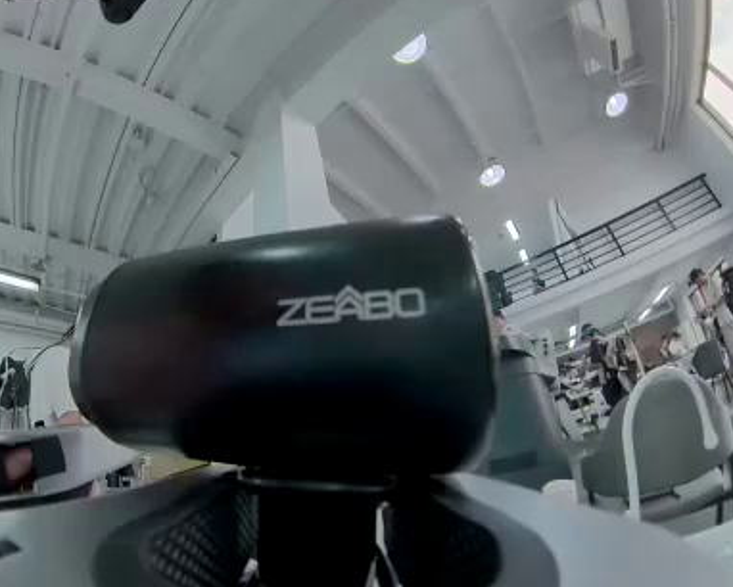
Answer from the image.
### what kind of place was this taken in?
a big indoor workspace with a high ceiling

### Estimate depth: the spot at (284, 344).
I'd estimate 7.1 cm.

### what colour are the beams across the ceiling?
white

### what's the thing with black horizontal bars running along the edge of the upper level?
it's a metal railing.

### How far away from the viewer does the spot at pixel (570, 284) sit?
It's about 510.5 cm away.

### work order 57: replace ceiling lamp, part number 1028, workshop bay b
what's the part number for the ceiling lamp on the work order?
part number 1028

